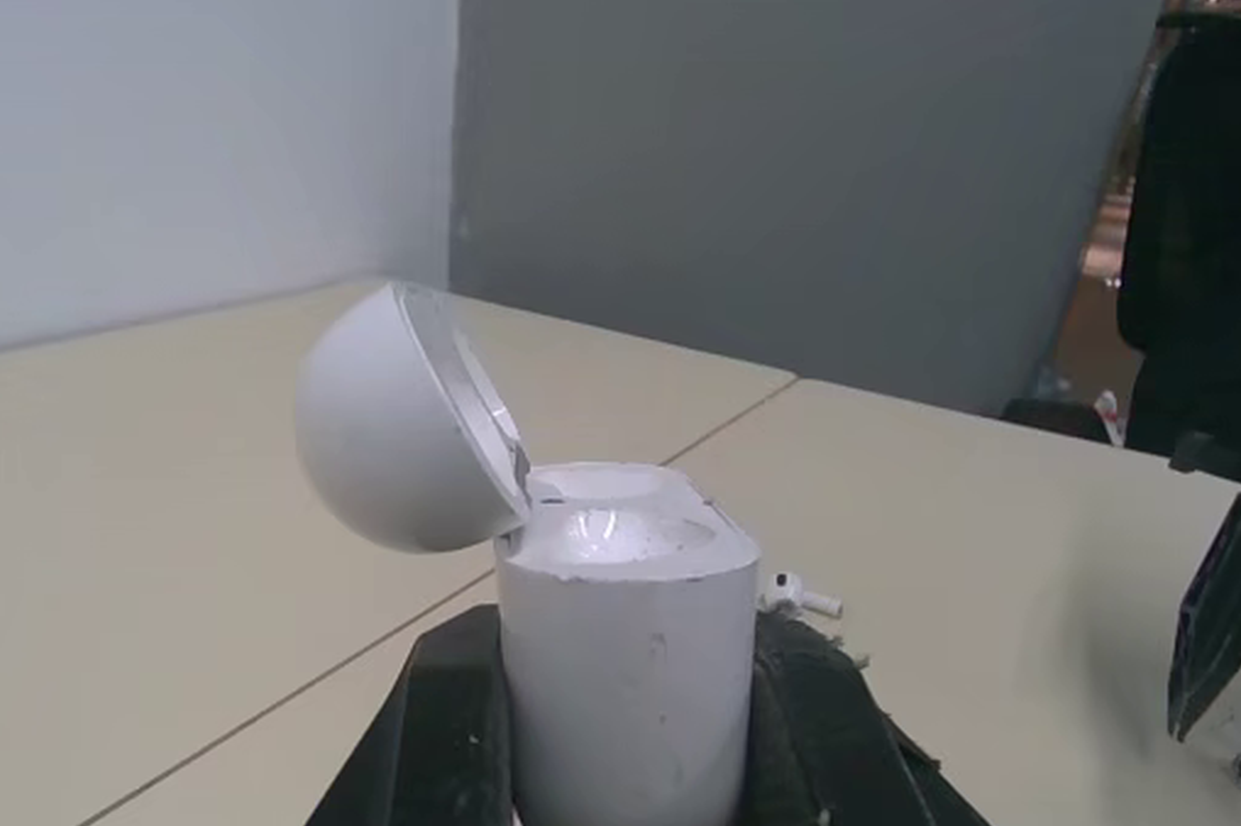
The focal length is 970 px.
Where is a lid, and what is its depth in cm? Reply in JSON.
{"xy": [409, 438], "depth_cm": 7.1}
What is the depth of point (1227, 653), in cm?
26.7
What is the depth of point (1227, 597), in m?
0.27
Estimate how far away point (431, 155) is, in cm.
82.9
